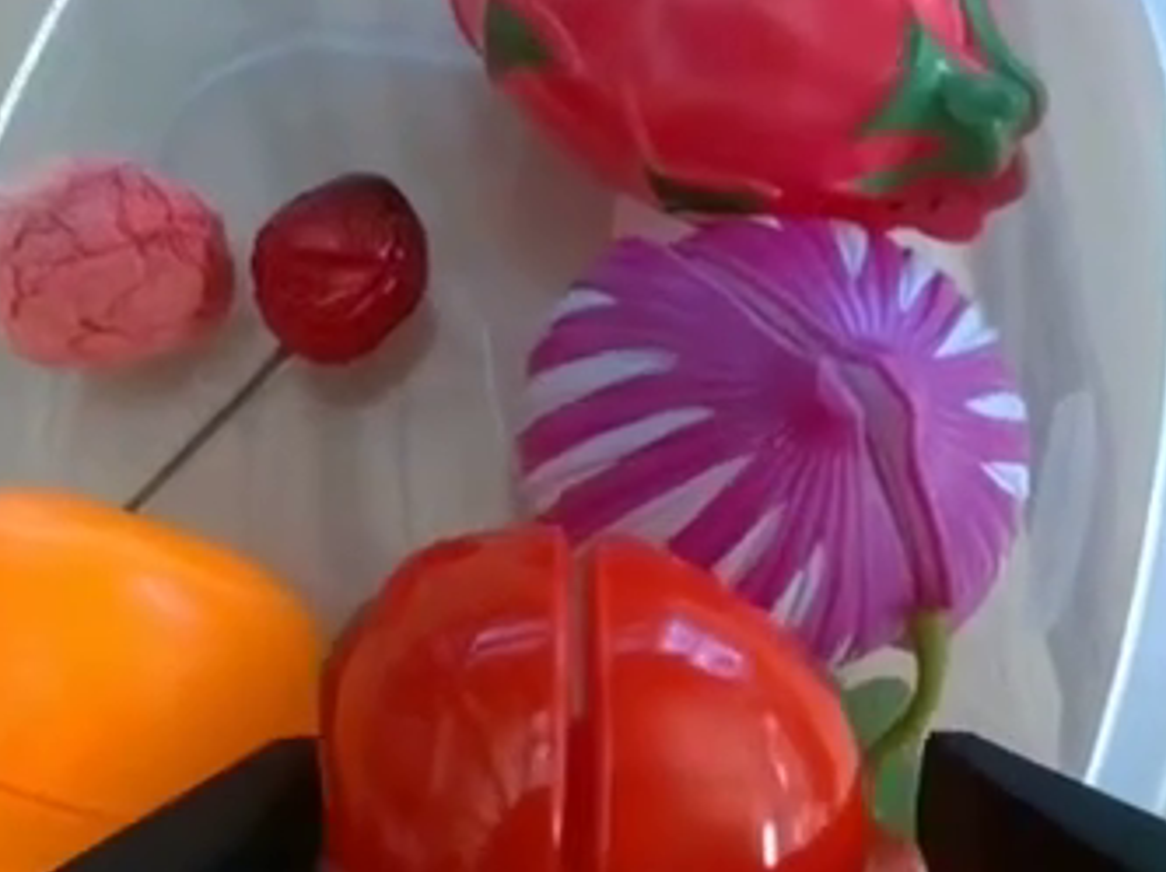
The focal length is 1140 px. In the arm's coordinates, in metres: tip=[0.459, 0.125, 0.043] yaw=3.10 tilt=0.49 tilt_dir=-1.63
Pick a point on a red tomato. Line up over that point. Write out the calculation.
Red tomato: at (593, 789)
Where the gripper would land: (638, 782)
Offset right in the picture: about -0.006 m
Offset up in the picture: about 0.001 m
Picture right, in the arm's axes = (cos(yaw), sin(yaw)) = (cos(3.10), sin(3.10)) = (-0.999, 0.042)
Picture up, in the arm's axes = (-sin(yaw), cos(yaw)) = (-0.042, -0.999)
Move = offset right * picture right + offset up * picture up = -0.006 * (-0.999, 0.042) + 0.001 * (-0.042, -0.999) = (0.006, -0.001) m
Goal = tip + move = (0.459, 0.125) + (0.006, -0.001) = (0.465, 0.124) m
Length of the move = sqrt(0.006^2 + (-0.001)^2) = 0.006 m
Lined up before the move (within 0.02 m)? 0.006 < 0.02, so yes
